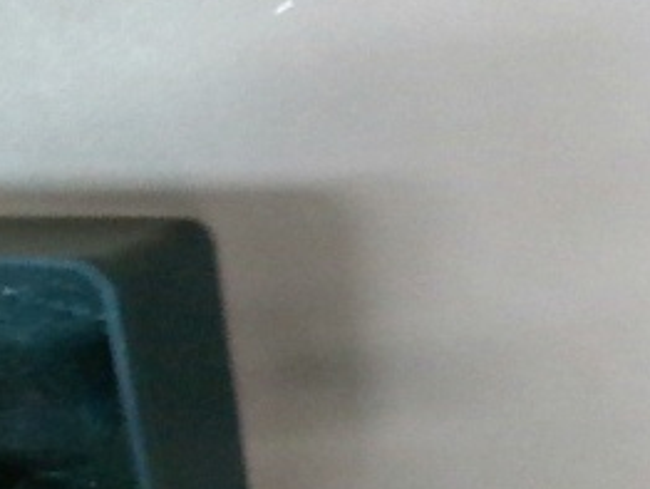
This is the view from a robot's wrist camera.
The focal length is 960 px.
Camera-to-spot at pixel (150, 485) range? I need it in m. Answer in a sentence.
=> The z-distance from the camera to the spot at pixel (150, 485) is 0.351 metres.
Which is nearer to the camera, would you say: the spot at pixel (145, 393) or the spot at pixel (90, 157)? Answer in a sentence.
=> Looking at the spot at pixel (145, 393) and the spot at pixel (90, 157), the camera sits closer to the spot at pixel (145, 393).
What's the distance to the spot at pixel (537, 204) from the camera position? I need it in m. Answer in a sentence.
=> The depth at the spot at pixel (537, 204) is 0.390 metres.
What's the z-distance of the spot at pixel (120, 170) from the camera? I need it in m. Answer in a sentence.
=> As far as I can tell, the spot at pixel (120, 170) is 0.447 metres from the camera.
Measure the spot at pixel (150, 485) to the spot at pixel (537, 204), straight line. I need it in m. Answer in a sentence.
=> The real-world distance between the spot at pixel (150, 485) and the spot at pixel (537, 204) is approximately 0.185 metres.
